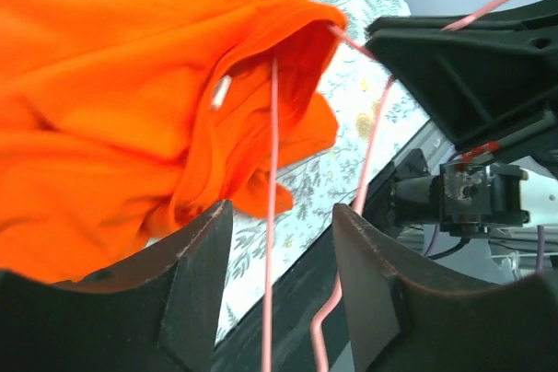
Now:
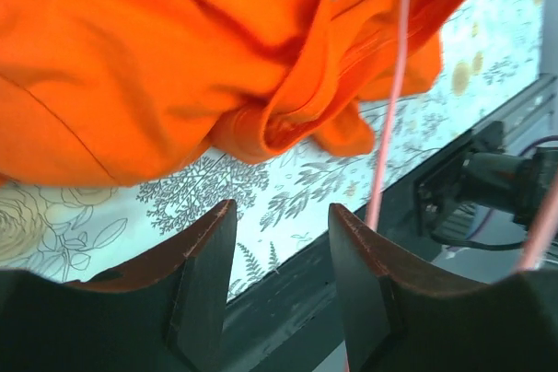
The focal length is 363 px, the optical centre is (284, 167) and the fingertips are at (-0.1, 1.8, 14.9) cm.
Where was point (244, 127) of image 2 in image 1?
[162, 219]
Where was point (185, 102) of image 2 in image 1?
[112, 215]
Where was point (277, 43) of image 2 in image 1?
[174, 156]
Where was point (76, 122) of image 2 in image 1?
[37, 249]
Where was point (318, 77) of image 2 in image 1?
[207, 171]
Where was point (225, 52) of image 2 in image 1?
[135, 173]
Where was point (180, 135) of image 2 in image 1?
[116, 238]
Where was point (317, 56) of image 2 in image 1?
[203, 156]
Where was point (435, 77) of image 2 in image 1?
[336, 133]
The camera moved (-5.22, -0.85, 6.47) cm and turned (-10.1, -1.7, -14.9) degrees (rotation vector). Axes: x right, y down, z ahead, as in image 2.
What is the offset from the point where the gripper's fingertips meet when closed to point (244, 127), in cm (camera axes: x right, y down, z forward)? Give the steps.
Same point in image 1: (162, 219)
Lens distortion: small
Corrected for the turn = (162, 219) rotated by (10.1, 1.7, 14.9) degrees = (173, 124)
Shift in x = 173 - 244 = -71 px
Pixels from centre = 173 - 284 = -111 px
Depth = (focal length * move right - pixels from centre * move ahead) / shift = (363 * (-5.22) - (-111) * 6.47) / (-71) = (-1894.86 - (-718.17)) / (-71) = -1176.69 / (-71) = 16.6 cm
Right of the camera = (x - centre x) * depth / focal length = (244 - 284) * 16.6 / 363 = -1.8 cm
Down from the camera = (y - centre y) * depth / focal length = (127 - 167) * 16.6 / 363 = -1.8 cm
Offset = (right, down, depth) - fingertips = (-1.8, -1.8, 16.6) - (-0.1, 1.8, 14.9) = (-1.7, -3.6, 1.7) cm
Between the fingers? no
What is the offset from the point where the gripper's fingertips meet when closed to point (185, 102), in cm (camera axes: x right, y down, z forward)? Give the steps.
Same point in image 1: (112, 215)
Lens distortion: small
Corrected for the turn = (112, 215) rotated by (10.1, 1.7, 14.9) degrees = (126, 107)
Shift in x = 126 - 185 = -59 px
Pixels from centre = 126 - 284 = -158 px
Depth = (focal length * move right - pixels from centre * move ahead) / shift = (363 * (-5.22) - (-158) * 6.47) / (-59) = (-1894.86 - (-1022.26)) / (-59) = -872.6 / (-59) = 14.8 cm
Right of the camera = (x - centre x) * depth / focal length = (185 - 284) * 14.8 / 363 = -4.0 cm
Down from the camera = (y - centre y) * depth / focal length = (102 - 167) * 14.8 / 363 = -2.7 cm
Offset = (right, down, depth) - fingertips = (-4.0, -2.7, 14.8) - (-0.1, 1.8, 14.9) = (-3.9, -4.5, -0.1) cm
Between the fingers? no
